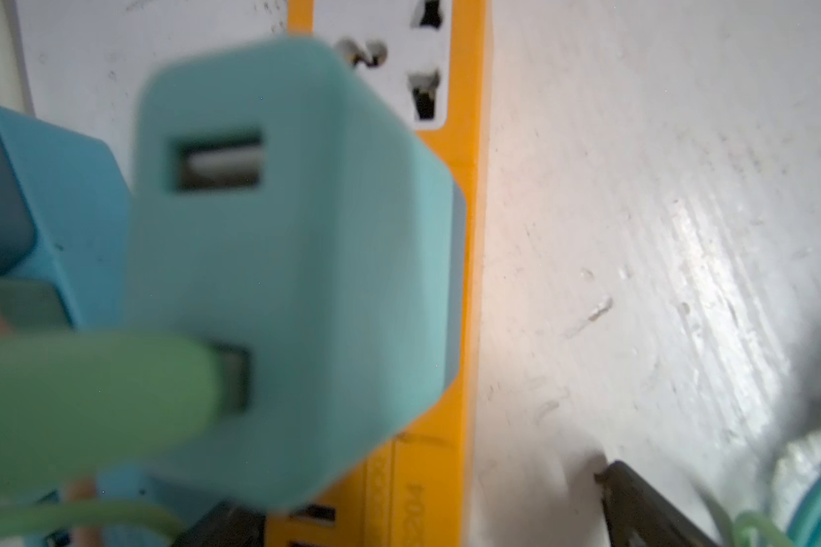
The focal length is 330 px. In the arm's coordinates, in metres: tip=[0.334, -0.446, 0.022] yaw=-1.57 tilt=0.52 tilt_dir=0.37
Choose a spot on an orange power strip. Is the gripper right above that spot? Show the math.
Orange power strip: at (381, 531)
Where the gripper would land: (440, 476)
Gap right in the picture ≈ -0.009 m
Gap up in the picture ≈ -0.003 m
Picture right, in the arm's axes = (cos(yaw), sin(yaw)) = (cos(-1.57), sin(-1.57)) = (0.001, -1.000)
Picture up, in the arm's axes = (-sin(yaw), cos(yaw)) = (1.000, 0.001)
Move = gap right × picture right + gap up × picture up = -0.009 × (0.001, -1.000) + (-0.003) × (1.000, 0.001) = (-0.003, 0.009) m
Goal = tip + move = (0.334, -0.446) + (-0.003, 0.009) = (0.331, -0.437) m
Distance to move = √((-0.003)² + 0.009²) = 0.009 m
Lined up (within 0.02 m)? 0.009 < 0.02, so yes
